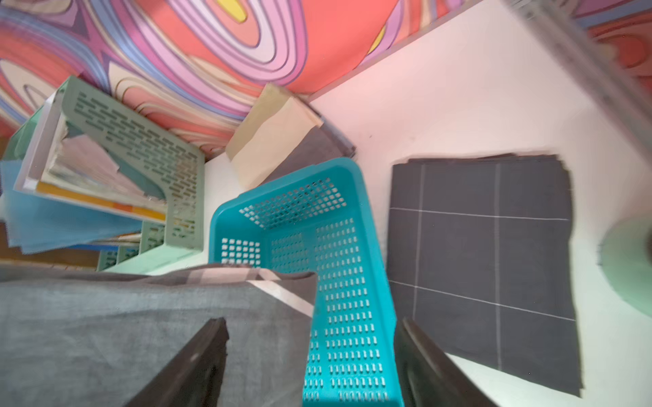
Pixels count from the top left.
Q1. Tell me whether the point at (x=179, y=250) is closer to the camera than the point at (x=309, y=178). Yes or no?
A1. No

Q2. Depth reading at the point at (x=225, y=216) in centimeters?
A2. It's about 39.2 cm away.

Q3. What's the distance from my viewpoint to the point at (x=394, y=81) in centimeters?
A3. Approximately 43.8 cm.

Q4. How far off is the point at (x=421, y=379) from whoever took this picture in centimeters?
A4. The point at (x=421, y=379) sits about 7.4 cm away.

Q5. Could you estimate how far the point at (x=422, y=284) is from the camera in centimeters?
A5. Its depth is about 31.5 cm.

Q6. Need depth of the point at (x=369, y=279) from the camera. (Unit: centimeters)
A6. About 34.9 cm.

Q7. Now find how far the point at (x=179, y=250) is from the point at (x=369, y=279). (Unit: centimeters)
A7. Just about 39.9 cm.

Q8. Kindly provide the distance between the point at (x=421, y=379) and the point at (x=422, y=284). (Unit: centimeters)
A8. Around 27.1 cm, point to point.

